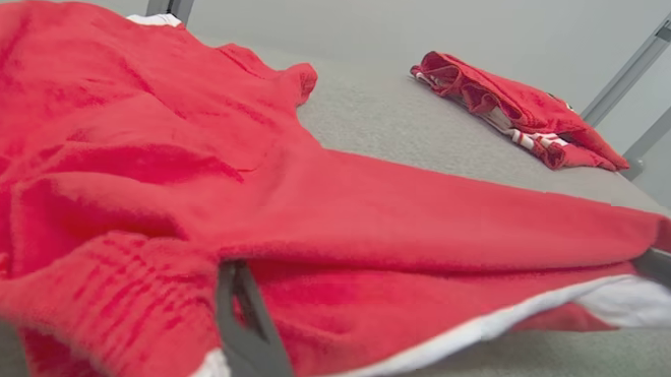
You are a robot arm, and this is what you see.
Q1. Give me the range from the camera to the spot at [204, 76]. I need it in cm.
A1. 31.4 centimeters

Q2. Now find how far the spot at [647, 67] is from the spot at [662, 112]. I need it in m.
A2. 0.126 meters

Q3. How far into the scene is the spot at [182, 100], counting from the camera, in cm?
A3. 27.3 centimeters

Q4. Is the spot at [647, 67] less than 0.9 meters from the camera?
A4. no

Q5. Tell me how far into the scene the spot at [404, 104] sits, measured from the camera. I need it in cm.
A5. 46.7 centimeters

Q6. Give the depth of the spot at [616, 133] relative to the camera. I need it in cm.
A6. 156.9 centimeters

